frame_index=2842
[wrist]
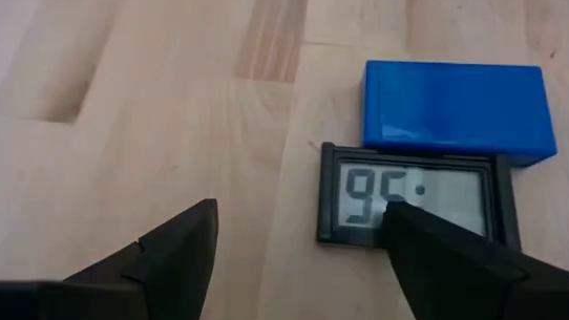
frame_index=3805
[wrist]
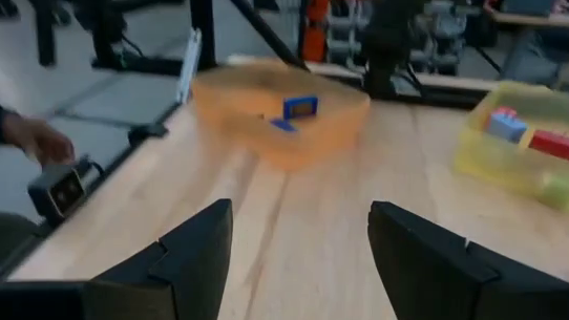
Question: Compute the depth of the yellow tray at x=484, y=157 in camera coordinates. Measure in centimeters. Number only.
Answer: 46.7

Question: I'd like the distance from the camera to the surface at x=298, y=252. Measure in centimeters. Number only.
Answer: 35.6

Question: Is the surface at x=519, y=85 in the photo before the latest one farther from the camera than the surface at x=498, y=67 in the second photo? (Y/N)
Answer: N

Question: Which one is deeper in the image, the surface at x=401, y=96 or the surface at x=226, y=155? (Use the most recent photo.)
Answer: surface at x=401, y=96

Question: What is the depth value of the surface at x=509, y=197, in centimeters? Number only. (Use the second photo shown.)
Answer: 45.2

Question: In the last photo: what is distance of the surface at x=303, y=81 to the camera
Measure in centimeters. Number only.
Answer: 62.6

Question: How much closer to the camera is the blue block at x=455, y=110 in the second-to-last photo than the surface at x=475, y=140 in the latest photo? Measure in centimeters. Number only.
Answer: 34.4

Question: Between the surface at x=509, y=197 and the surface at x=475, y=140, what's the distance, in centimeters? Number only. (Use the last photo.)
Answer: 8.5

